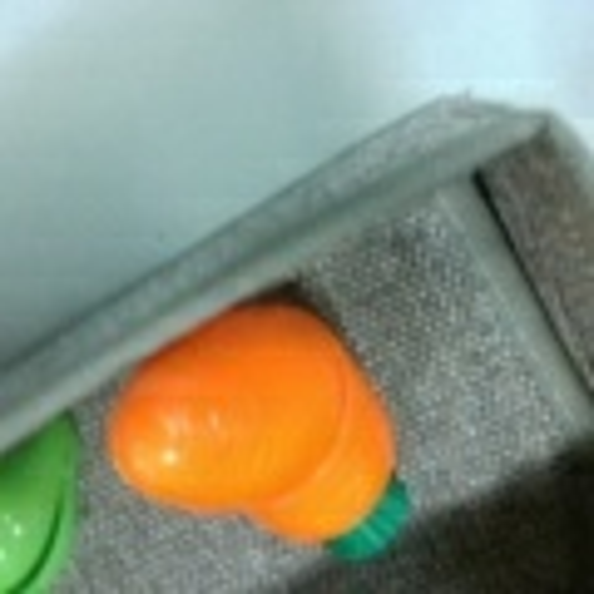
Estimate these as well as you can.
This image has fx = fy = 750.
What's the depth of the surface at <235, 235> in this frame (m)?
About 0.140 m.
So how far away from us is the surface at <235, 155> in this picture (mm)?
That's 240 mm.
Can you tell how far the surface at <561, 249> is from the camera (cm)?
That's 12.7 cm.
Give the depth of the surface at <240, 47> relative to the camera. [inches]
I'd estimate 9.0 in.
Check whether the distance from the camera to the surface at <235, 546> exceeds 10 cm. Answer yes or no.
yes
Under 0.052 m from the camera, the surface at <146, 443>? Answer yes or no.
no
